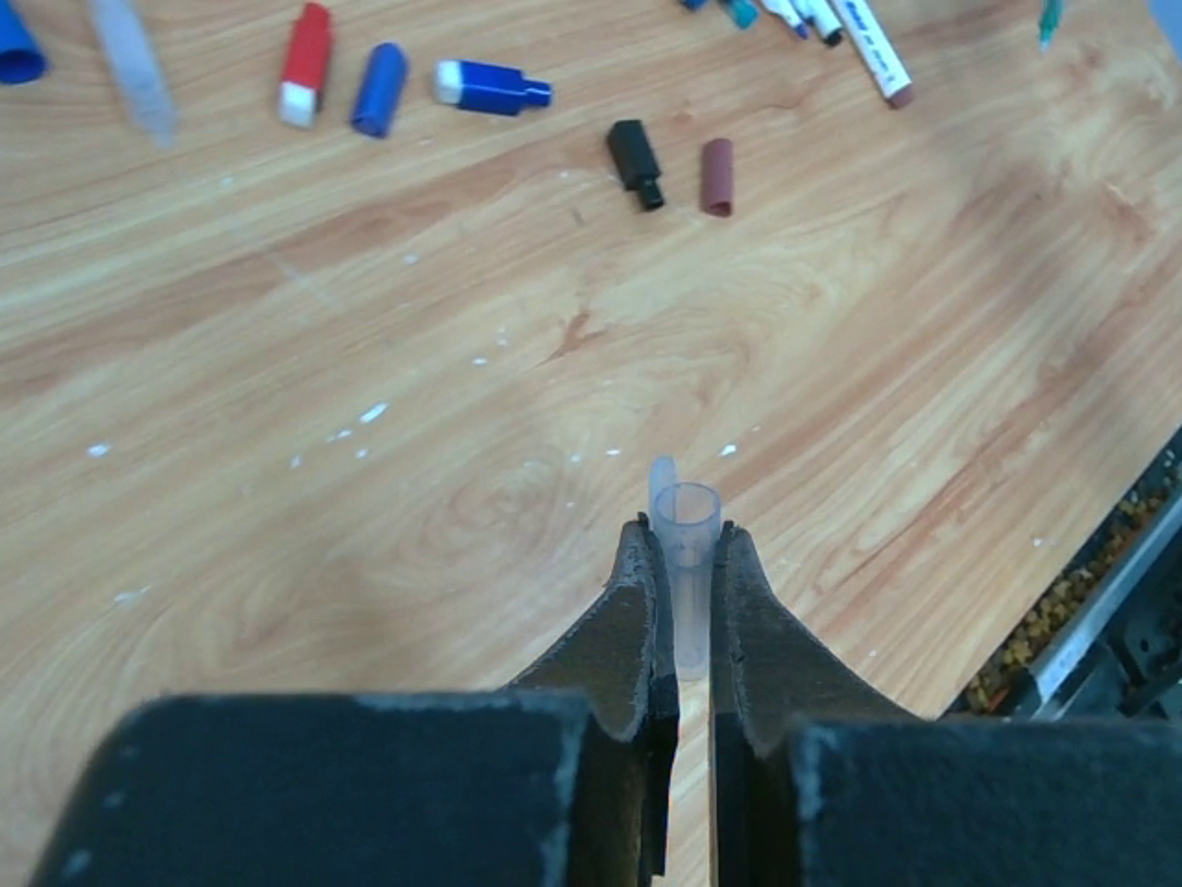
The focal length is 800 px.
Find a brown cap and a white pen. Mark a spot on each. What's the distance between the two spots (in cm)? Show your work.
Brown cap: at (721, 148), depth ≈ 32.5 cm
White pen: at (872, 45), depth ≈ 38.3 cm
Gap in the image plane ≈ 10.4 cm
Depth gap = 38.3 - 32.5 = 5.8 cm
Distance = √(gap in the image plane² + depth gap²) = √(10.4² + 5.8²) = 11.9 cm
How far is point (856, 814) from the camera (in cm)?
3.2
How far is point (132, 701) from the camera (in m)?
0.203
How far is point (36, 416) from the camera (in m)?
0.207
